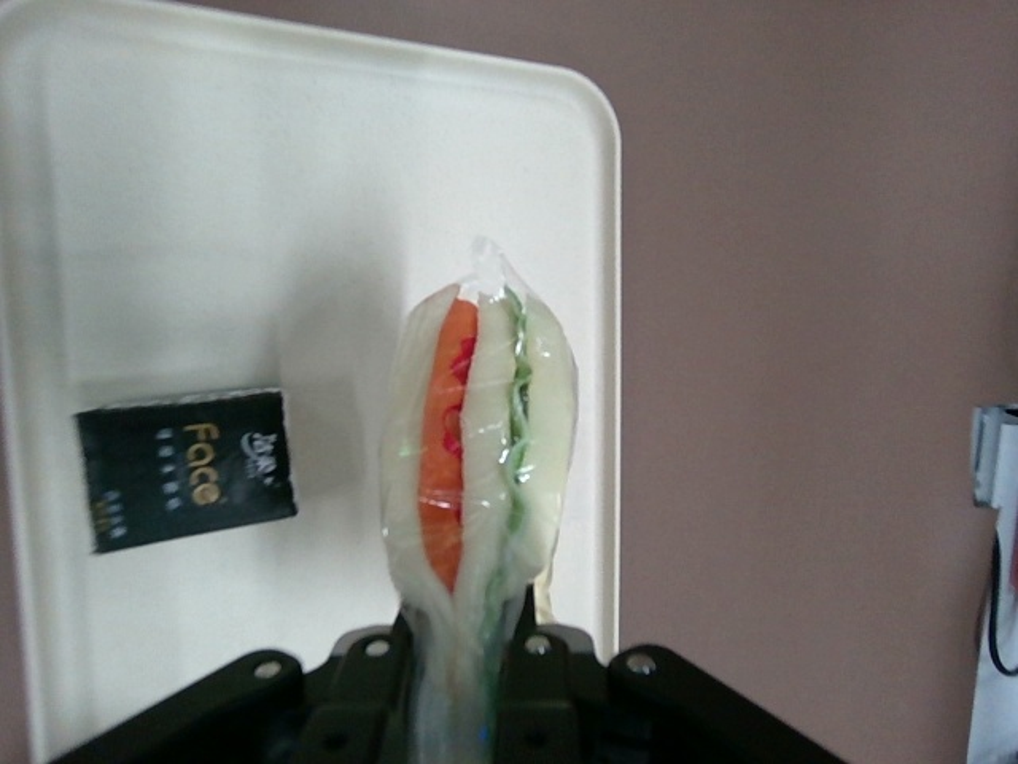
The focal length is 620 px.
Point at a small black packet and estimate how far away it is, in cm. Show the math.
Location: (185, 468)
Edge pixels: (178, 401), (195, 535)
Span in pixels = sqrt((195 - 178)^2 + (535 - 401)^2) = 135 px
Actual span: about 5.3 cm
Distance from the camera = focal length * actual span / span in pixels = 620 * 5.3 / 135 = 24.3 cm
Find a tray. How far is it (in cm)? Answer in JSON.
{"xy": [193, 223], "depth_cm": 25.3}
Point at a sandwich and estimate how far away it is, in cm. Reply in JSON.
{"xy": [474, 462], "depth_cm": 14.7}
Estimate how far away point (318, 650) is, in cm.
28.8
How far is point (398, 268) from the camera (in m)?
0.287
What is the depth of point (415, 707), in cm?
11.7
